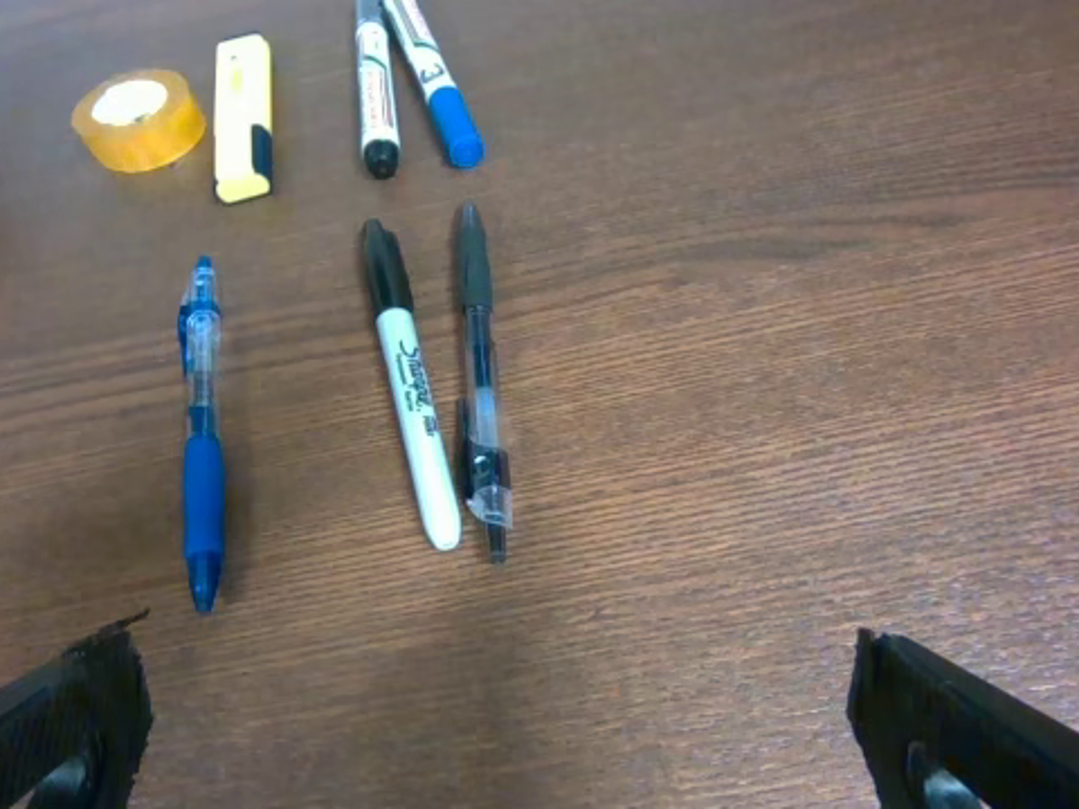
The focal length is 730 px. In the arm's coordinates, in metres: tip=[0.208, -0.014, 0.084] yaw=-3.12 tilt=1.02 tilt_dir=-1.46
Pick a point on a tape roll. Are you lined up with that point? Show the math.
Tape roll: at (140, 124)
Spot straight below the gripper: (564, 768)
Gap right in the picture ≈ -0.177 m
Gap up in the picture ≈ 0.258 m
Picture right, in the arm's axes = (cos(yaw), sin(yaw)) = (cos(-3.12), sin(-3.12)) = (-1.000, -0.022)
Picture up, in the arm's axes = (-sin(yaw), cos(yaw)) = (0.022, -1.000)
Move = gap right × picture right + gap up × picture up = -0.177 × (-1.000, -0.022) + 0.258 × (0.022, -1.000) = (0.183, -0.254) m
New position = tip + move = (0.208, -0.014) + (0.183, -0.254) = (0.391, -0.268) m
Distance to move = √(0.183² + (-0.254)²) = 0.313 m
Lined up (within 0.02 m)? 0.313 ≥ 0.02, so no
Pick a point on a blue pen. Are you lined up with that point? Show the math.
Blue pen: at (201, 317)
Spot straight below the gripper: (564, 768)
Gap right in the picture ≈ -0.126 m
Gap up in the picture ≈ 0.148 m
Picture right, in the arm's axes = (cos(yaw), sin(yaw)) = (cos(-3.12), sin(-3.12)) = (-1.000, -0.022)
Picture up, in the arm's axes = (-sin(yaw), cos(yaw)) = (0.022, -1.000)
Move = gap right × picture right + gap up × picture up = -0.126 × (-1.000, -0.022) + 0.148 × (0.022, -1.000) = (0.129, -0.145) m
New position = tip + move = (0.208, -0.014) + (0.129, -0.145) = (0.337, -0.159) m
Distance to move = √(0.129² + (-0.145)²) = 0.194 m
Lined up (within 0.02 m)? 0.194 ≥ 0.02, so no
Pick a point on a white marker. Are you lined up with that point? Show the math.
White marker: at (390, 288)
Spot straight below the gripper: (564, 768)
Gap right in the picture ≈ -0.055 m
Gap up in the picture ≈ 0.152 m
Picture right, in the arm's axes = (cos(yaw), sin(yaw)) = (cos(-3.12), sin(-3.12)) = (-1.000, -0.022)
Picture up, in the arm's axes = (-sin(yaw), cos(yaw)) = (0.022, -1.000)
Move = gap right × picture right + gap up × picture up = -0.055 × (-1.000, -0.022) + 0.152 × (0.022, -1.000) = (0.058, -0.151) m
New position = tip + move = (0.208, -0.014) + (0.058, -0.151) = (0.266, -0.165) m
Distance to move = √(0.058² + (-0.151)²) = 0.162 m
Lined up (within 0.02 m)? 0.162 ≥ 0.02, so no
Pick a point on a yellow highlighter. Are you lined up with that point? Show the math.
Yellow highlighter: at (246, 55)
Spot straight below the gripper: (564, 768)
Gap right in the picture ≈ -0.140 m
Gap up in the picture ≈ 0.309 m
Picture right, in the arm's axes = (cos(yaw), sin(yaw)) = (cos(-3.12), sin(-3.12)) = (-1.000, -0.022)
Picture up, in the arm's axes = (-sin(yaw), cos(yaw)) = (0.022, -1.000)
Move = gap right × picture right + gap up × picture up = -0.140 × (-1.000, -0.022) + 0.309 × (0.022, -1.000) = (0.147, -0.306) m
New position = tip + move = (0.208, -0.014) + (0.147, -0.306) = (0.355, -0.320) m
Distance to move = √(0.147² + (-0.306)²) = 0.339 m
Lined up (within 0.02 m)? 0.339 ≥ 0.02, so no
